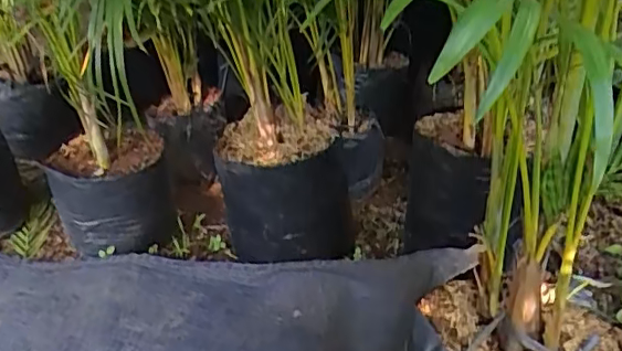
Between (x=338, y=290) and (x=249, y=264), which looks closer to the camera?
(x=338, y=290)

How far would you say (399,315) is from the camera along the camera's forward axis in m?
0.641

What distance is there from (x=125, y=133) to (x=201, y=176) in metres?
0.222

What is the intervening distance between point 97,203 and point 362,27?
41.18 inches

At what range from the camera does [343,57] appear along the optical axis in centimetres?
131.1

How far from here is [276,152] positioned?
0.861m

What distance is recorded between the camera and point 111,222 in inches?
42.04

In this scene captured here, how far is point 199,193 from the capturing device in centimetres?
134.3

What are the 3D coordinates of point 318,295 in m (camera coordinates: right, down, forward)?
(0.010, 0.152, 0.778)

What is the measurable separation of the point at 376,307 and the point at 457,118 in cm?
27.9

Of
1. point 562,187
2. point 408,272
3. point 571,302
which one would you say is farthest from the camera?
point 408,272

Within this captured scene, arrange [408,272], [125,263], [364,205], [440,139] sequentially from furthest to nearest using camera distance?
[364,205] → [125,263] → [440,139] → [408,272]

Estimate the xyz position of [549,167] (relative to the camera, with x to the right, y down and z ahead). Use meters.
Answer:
(0.160, -0.006, 0.413)

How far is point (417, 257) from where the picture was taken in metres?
0.731

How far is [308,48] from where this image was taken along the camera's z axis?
1316 mm

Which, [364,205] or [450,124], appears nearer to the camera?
[450,124]

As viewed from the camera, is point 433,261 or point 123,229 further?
point 123,229

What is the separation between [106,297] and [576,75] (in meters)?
0.724

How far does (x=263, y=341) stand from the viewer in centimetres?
76.6

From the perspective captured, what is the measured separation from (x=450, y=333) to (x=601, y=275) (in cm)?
46.1

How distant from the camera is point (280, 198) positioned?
84.5cm

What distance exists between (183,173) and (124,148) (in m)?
0.213

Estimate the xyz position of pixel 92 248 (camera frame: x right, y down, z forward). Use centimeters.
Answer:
(-38.8, 13.0, 108.1)
